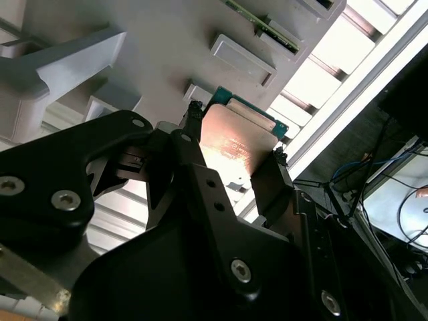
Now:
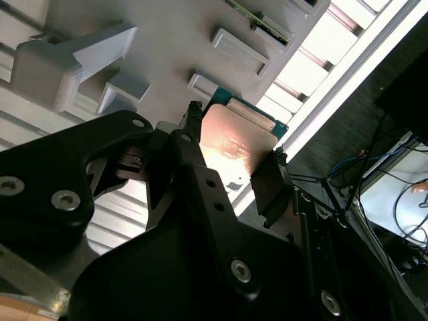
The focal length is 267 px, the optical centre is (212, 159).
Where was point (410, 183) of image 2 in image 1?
[415, 188]
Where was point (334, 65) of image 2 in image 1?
[347, 75]
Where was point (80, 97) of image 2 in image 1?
[63, 108]
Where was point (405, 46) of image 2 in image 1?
hidden
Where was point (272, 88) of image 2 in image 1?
[278, 100]
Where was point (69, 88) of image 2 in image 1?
[31, 114]
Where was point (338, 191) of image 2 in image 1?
[340, 195]
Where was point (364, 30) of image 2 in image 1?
[383, 35]
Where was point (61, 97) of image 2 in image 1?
[20, 126]
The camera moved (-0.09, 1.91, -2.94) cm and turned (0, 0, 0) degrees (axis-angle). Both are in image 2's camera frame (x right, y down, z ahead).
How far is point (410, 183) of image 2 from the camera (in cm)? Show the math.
Match in image 1: (415, 188)
Lens distortion: small
Corrected for the turn = (415, 188) rotated by (0, 0, 0) degrees = (415, 188)
Disparity in x = 415 - 410 = 5 px, too small to triangulate
Estimated depth ≈ 123.1 cm
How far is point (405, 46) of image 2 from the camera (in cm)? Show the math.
Match in image 1: hidden, so can't triangulate
Estimated depth ≈ 102.9 cm
